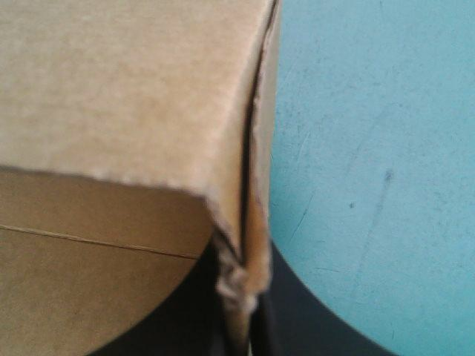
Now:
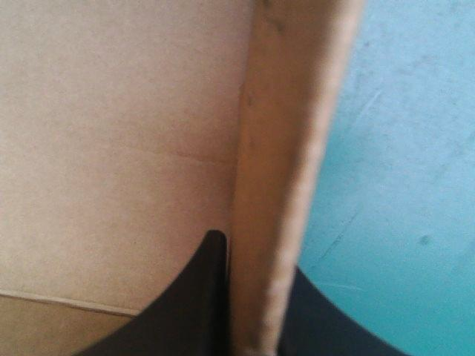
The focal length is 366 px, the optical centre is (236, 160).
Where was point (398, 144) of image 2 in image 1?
[328, 157]
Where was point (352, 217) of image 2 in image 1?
[315, 197]
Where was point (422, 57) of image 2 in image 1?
[329, 116]
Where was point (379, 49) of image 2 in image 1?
[309, 115]
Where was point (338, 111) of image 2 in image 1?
[297, 144]
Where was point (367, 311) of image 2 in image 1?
[334, 254]
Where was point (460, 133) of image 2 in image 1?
[355, 148]
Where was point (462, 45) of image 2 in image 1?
[345, 110]
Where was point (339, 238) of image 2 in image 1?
[310, 210]
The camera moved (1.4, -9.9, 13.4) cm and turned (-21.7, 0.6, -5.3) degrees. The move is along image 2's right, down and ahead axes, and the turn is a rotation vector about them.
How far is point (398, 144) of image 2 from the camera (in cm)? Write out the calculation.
Match in image 1: (328, 157)
Lens distortion: small
With the camera's turn undone = (328, 157) rotated by (21.7, -0.6, 5.3) degrees = (337, 21)
Parallax in y = 21 - 144 = -123 px
Pixels from centre = 21 - 160 = -139 px
Depth = (focal length * move down - pixels from centre * move ahead) / parallax = (366 * (-9.9) - (-139) * 13.4) / (-123) = (-3623.4 - (-1862.6)) / (-123) = -1760.8 / (-123) = 14.3 cm
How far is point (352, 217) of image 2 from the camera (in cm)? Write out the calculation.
Match in image 1: (315, 197)
Lens distortion: small
With the camera's turn undone = (315, 197) rotated by (21.7, -0.6, 5.3) degrees = (316, 63)
Parallax in y = 63 - 217 = -154 px
Pixels from centre = 63 - 160 = -97 px
Depth = (focal length * move down - pixels from centre * move ahead) / parallax = (366 * (-9.9) - (-97) * 13.4) / (-154) = (-3623.4 - (-1299.8)) / (-154) = -2323.6 / (-154) = 15.1 cm
